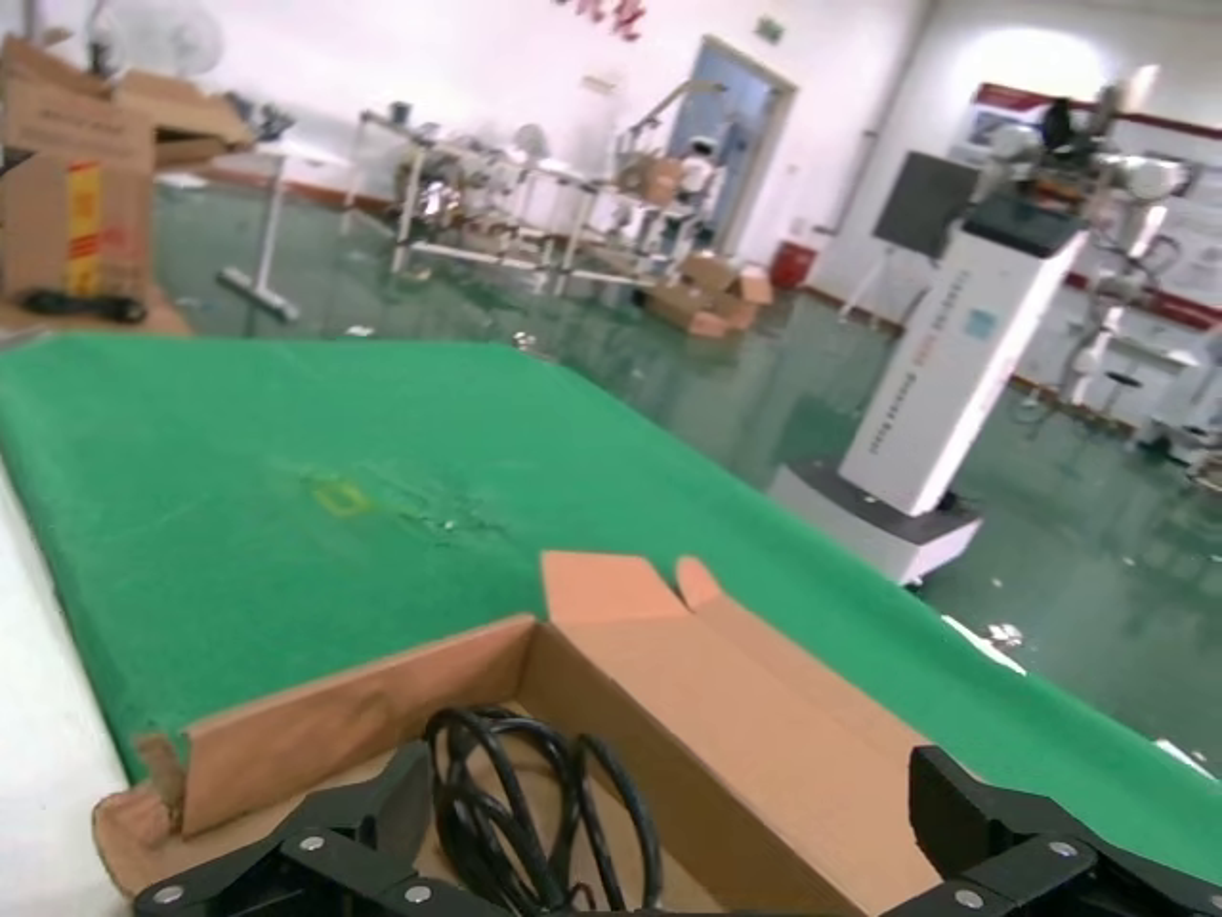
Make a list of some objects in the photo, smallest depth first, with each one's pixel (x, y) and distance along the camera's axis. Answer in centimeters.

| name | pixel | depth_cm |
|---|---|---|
| black cable | [491, 845] | 29.8 |
| open cardboard box | [768, 782] | 35.9 |
| open cardboard box | [77, 180] | 133.8 |
| black cable | [128, 310] | 145.8 |
| white mobile robot | [1041, 193] | 221.8 |
| white fan | [531, 140] | 488.2 |
| open cardboard box | [713, 297] | 523.3 |
| blue door | [737, 119] | 603.8 |
| black display board | [928, 191] | 638.0 |

